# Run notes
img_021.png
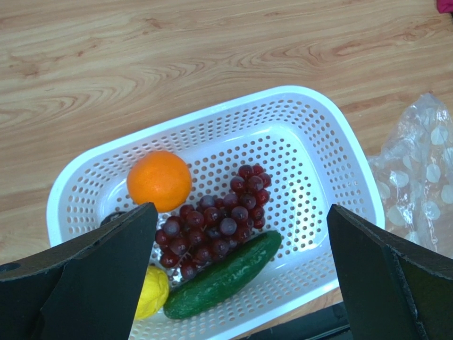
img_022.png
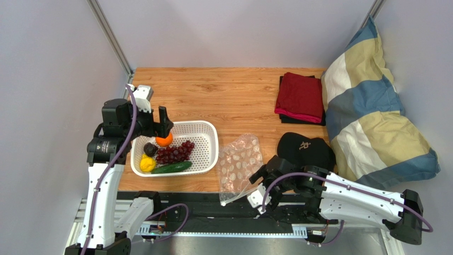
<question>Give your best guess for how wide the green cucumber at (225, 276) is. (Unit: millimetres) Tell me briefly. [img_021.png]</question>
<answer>The green cucumber at (225, 276): about 45 mm.</answer>
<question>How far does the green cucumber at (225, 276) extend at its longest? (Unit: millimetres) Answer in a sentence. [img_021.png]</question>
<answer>I make the green cucumber at (225, 276) about 166 mm.</answer>
